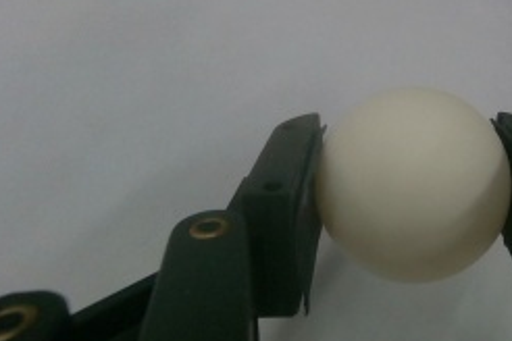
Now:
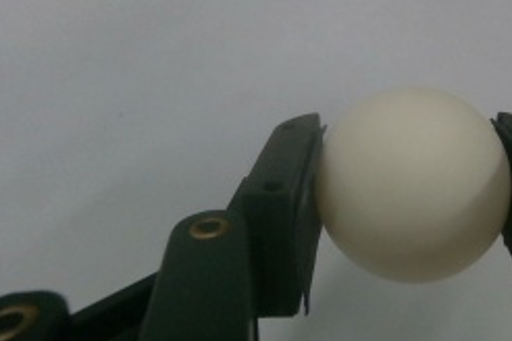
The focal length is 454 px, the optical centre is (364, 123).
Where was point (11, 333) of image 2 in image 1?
on the gripper
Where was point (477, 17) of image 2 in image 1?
[398, 34]
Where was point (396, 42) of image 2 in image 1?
[291, 75]
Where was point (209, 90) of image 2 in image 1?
[21, 165]
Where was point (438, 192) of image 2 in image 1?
moved
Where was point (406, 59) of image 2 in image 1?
[304, 96]
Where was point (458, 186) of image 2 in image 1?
moved
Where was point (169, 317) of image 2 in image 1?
on the gripper
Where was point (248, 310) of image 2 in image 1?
on the gripper
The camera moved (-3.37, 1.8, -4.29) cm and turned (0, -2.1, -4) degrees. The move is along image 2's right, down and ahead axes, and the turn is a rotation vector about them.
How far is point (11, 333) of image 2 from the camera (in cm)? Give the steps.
Same point in image 1: it moves with the camera, so can't triangulate
Estimated depth: about 5.3 cm
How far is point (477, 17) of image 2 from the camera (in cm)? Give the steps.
Same point in image 1: (398, 34)
Lens distortion: small
Without the rotation = (398, 34) rotated by (0, 2.1, 4) degrees = (421, 37)
Parallax in x = 421 - 477 = -56 px
Pixels from centre = 421 - 364 = 57 px
Depth = (focal length * move right - pixels from centre * move ahead) / parallax = (454 * (-3.37) - 57 * (-4.29)) / (-56) = (-1529.98 - (-244.53)) / (-56) = -1285.45 / (-56) = 23.0 cm
